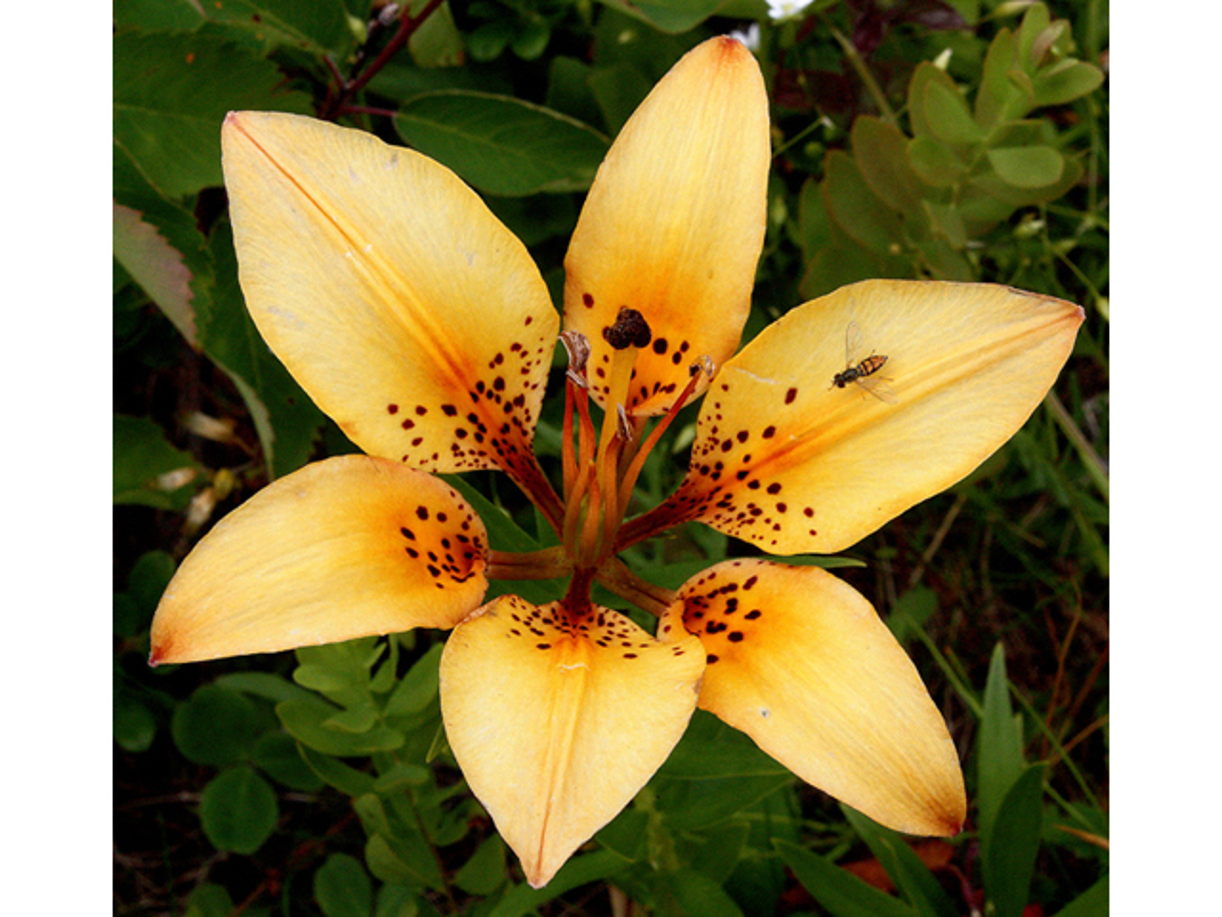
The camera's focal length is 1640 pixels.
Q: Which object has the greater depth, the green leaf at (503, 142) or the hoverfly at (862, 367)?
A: The green leaf.
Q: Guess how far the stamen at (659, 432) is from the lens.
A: 16.6 centimetres.
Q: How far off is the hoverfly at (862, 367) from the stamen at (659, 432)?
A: 2.1 centimetres.
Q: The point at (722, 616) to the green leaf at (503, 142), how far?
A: 7.8 centimetres.
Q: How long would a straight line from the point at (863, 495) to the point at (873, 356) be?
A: 1.4 centimetres.
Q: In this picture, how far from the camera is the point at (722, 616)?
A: 16.3 centimetres.
